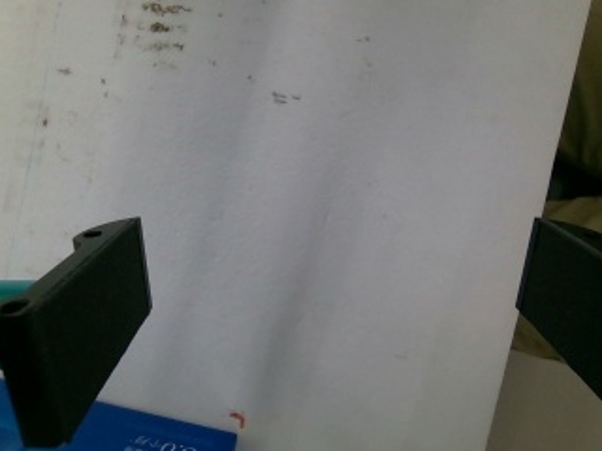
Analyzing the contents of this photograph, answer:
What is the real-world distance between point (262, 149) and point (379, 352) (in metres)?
0.14

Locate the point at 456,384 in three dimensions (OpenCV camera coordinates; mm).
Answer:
(90, 93, 238)

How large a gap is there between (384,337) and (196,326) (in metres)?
0.11

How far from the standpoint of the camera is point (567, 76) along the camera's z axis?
0.768ft

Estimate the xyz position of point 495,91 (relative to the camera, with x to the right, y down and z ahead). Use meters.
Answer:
(0.112, -0.077, 0.234)

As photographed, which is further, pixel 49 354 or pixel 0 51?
pixel 0 51

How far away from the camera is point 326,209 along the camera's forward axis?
23.6 centimetres

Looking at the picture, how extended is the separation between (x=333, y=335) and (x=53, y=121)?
0.21 m

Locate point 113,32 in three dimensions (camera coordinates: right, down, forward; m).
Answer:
(-0.109, -0.112, 0.234)

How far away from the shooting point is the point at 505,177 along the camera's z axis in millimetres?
235

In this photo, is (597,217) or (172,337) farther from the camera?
(597,217)

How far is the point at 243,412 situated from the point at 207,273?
84 millimetres

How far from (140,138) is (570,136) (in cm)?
40.2

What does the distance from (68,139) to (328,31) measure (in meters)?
0.16

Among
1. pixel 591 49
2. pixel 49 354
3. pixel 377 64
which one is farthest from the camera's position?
pixel 591 49

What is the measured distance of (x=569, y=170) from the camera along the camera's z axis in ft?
1.47

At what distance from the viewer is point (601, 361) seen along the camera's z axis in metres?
0.08

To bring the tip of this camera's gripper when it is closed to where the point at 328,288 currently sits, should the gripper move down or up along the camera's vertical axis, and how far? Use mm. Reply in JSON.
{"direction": "down", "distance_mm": 29}

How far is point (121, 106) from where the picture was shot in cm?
23.5

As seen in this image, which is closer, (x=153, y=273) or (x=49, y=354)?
(x=49, y=354)

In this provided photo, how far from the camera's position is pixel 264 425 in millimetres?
238

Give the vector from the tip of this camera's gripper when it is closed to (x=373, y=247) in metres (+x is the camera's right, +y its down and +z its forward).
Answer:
(0.033, 0.005, 0.123)

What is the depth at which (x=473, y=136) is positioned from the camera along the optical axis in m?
0.23

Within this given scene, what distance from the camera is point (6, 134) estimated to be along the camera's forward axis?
0.24 metres

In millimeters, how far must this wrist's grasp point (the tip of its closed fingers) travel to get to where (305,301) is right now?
129

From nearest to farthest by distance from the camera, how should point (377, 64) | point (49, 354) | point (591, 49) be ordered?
1. point (49, 354)
2. point (377, 64)
3. point (591, 49)

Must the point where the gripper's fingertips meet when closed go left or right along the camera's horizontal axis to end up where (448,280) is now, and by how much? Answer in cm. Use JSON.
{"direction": "right", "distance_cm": 7.7}
